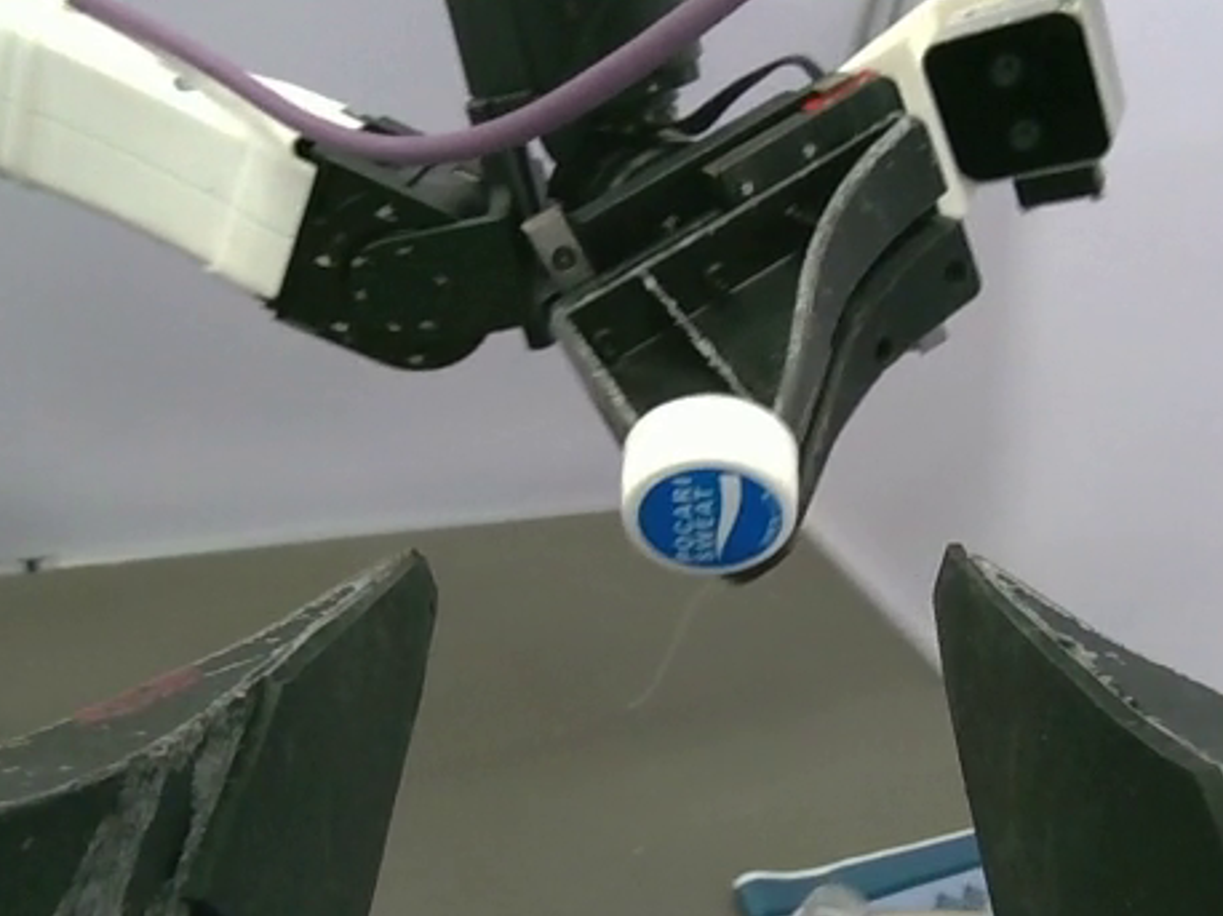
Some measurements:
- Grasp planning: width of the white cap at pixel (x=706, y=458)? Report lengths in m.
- 0.029 m
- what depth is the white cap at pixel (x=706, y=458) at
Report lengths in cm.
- 17.0 cm
